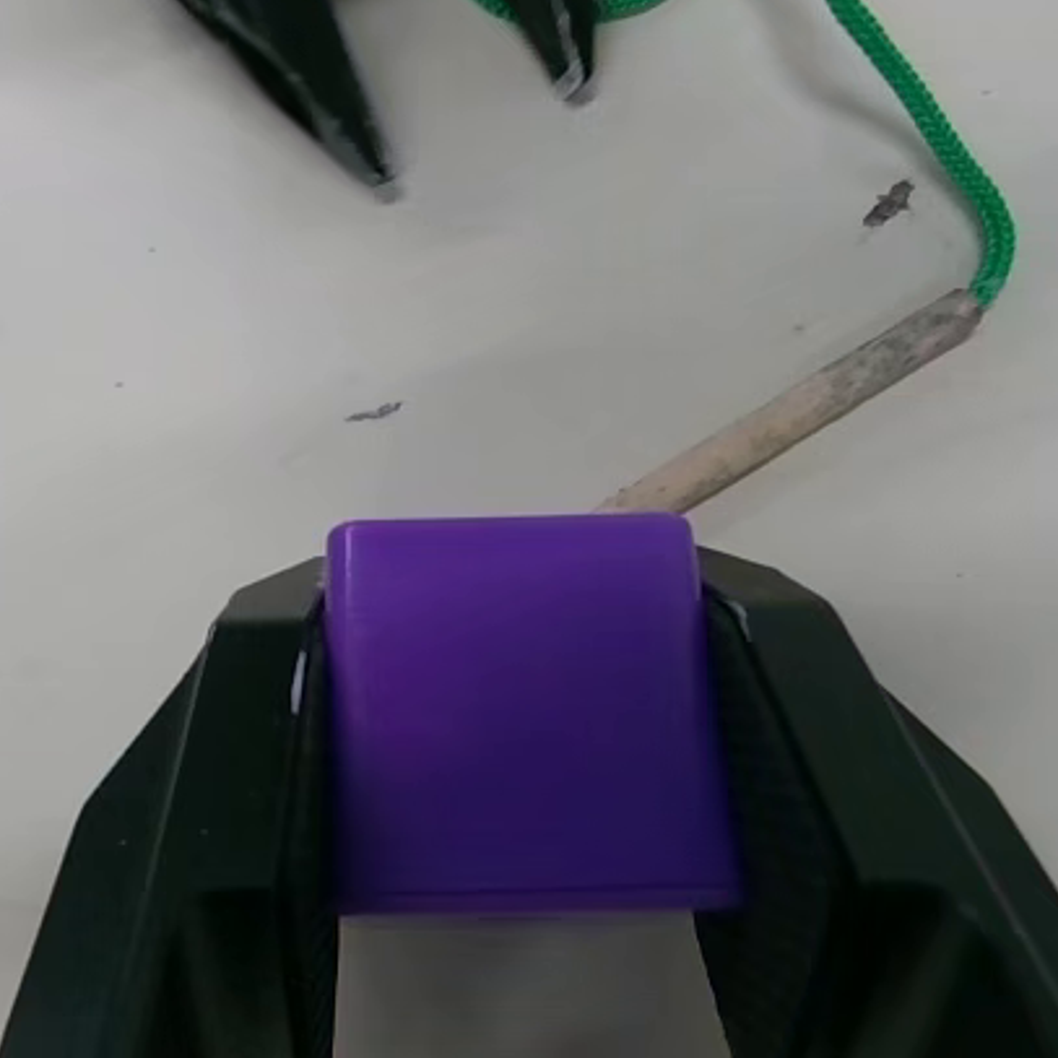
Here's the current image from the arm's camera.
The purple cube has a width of 2.7 centimetres.
